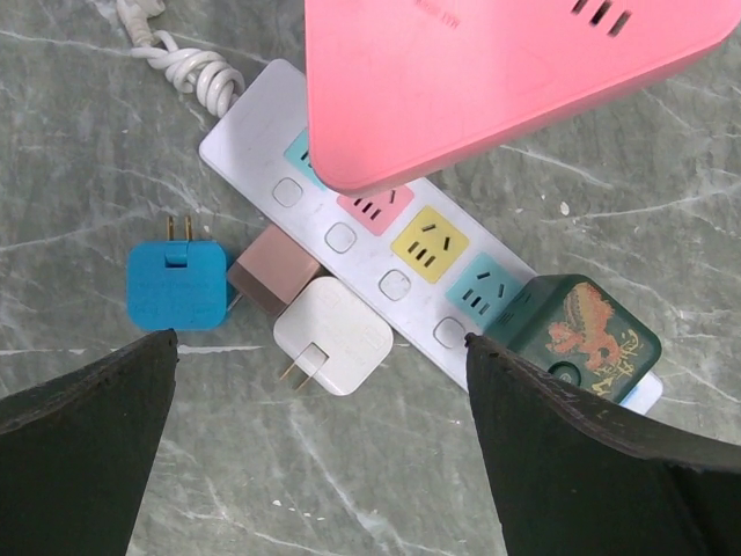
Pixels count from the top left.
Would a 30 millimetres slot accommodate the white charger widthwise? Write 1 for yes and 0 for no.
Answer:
0
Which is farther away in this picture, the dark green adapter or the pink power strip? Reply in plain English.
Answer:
Farther: the dark green adapter
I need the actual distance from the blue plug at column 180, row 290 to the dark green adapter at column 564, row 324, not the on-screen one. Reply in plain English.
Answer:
Best guess: 221 millimetres.
